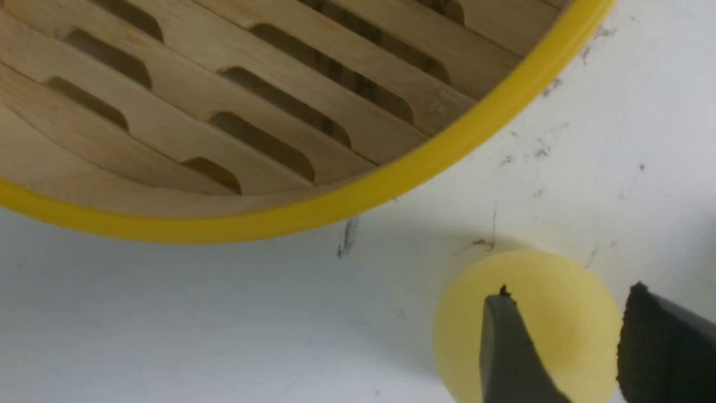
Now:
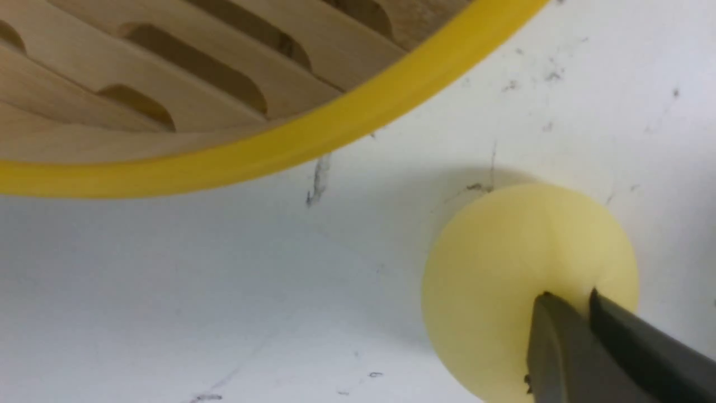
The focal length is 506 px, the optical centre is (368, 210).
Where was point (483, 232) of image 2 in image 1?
[486, 278]
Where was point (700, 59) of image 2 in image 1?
[659, 140]
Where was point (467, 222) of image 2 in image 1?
[473, 270]
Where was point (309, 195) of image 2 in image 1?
[339, 248]
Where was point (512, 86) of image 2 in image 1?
[508, 160]
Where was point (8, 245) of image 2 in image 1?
[77, 290]
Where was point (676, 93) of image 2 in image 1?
[641, 167]
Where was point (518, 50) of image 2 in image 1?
[512, 132]
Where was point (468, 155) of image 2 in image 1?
[473, 216]
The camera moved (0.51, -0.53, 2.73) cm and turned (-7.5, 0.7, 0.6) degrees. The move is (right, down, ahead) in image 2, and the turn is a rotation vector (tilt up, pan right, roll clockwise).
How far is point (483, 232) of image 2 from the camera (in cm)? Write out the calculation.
Same point in image 1: (486, 278)
Lens distortion: small
Corrected for the turn = (486, 278) rotated by (7.5, -0.7, -0.6) degrees = (479, 210)
Parallax in y = 210 − 232 = -22 px
Pixels from centre = 210 − 210 = 0 px
Depth = (focal length × move down − pixels from centre × move ahead) ÷ parallax = (506 × (-0.53) − 0 × 2.73) ÷ (-22) = (-268.18 − 0) ÷ (-22) = -268.18 ÷ (-22) = 12.2 cm
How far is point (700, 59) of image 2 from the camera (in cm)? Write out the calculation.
Same point in image 1: (659, 140)
Lens distortion: small
Corrected for the turn = (659, 140) rotated by (7.5, -0.7, -0.6) degrees = (658, 68)
Parallax in x = 658 − 700 = -42 px
Pixels from centre = 658 − 368 = 290 px
Depth = (focal length × move right − pixels from centre × move ahead) ÷ parallax = (506 × 0.51 − 290 × 2.73) ÷ (-42) = (258.06 − 791.7) ÷ (-42) = -533.64 ÷ (-42) = 12.7 cm
